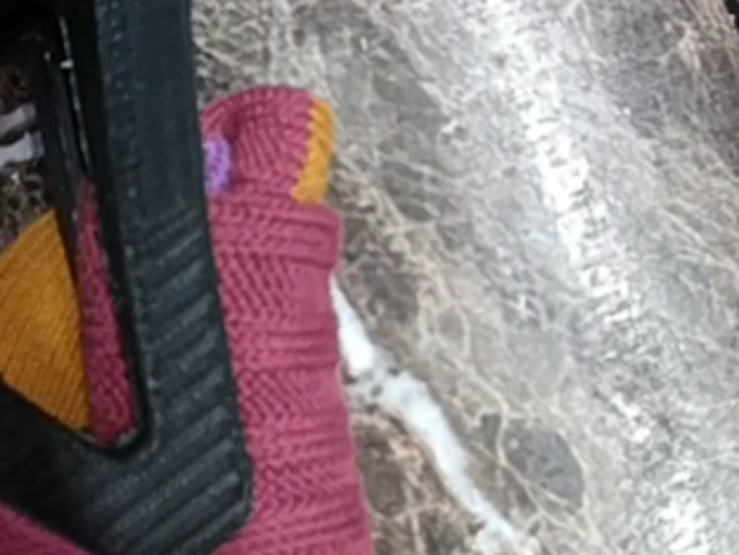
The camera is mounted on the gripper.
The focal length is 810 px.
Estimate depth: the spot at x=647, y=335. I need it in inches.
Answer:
4.6 in
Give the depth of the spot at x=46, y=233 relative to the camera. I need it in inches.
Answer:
3.7 in
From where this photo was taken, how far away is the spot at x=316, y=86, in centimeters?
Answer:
11.9 cm
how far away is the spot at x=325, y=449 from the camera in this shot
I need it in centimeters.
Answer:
9.1 cm
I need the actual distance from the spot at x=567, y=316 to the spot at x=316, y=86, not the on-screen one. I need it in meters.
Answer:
0.050 m
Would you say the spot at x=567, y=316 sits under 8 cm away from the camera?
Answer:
No
